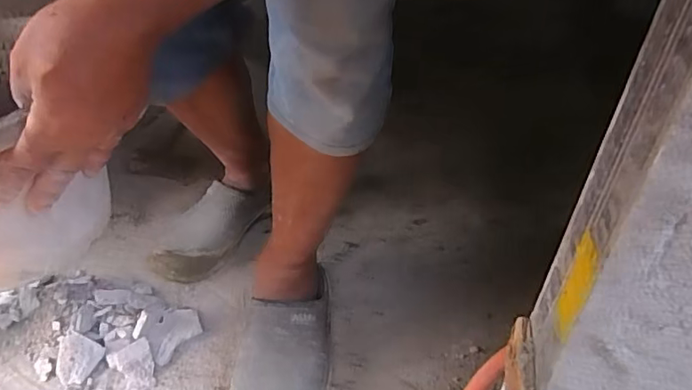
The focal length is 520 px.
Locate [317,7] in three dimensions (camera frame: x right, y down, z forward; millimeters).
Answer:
(-20, -133, 368)

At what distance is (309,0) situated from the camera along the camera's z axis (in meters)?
0.37

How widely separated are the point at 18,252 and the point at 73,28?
0.660 ft

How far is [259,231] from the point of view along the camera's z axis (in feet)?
2.64

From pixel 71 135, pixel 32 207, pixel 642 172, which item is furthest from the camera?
pixel 32 207

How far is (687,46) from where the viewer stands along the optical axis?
197 mm

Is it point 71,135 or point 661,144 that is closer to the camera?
point 661,144

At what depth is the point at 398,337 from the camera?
654 mm

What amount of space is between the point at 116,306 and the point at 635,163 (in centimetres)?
59.1

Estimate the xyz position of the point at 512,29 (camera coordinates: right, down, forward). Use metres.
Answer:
(0.761, -0.753, 2.364)

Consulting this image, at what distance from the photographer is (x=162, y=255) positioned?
687 mm

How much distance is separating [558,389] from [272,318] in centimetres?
34.0

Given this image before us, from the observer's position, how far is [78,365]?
0.57m

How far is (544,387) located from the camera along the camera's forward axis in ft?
0.99

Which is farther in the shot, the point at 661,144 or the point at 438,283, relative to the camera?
the point at 438,283

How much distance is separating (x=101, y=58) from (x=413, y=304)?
51.3 cm

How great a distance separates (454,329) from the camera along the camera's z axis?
2.160ft

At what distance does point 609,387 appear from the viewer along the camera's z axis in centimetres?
28.3

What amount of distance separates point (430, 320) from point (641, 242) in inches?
18.57

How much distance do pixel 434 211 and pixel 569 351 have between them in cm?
59.4

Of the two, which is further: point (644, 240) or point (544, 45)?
point (544, 45)

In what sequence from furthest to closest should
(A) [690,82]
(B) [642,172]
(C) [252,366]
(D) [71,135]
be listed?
(C) [252,366] → (D) [71,135] → (B) [642,172] → (A) [690,82]

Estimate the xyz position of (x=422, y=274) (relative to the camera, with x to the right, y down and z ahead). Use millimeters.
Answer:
(113, 117, 761)
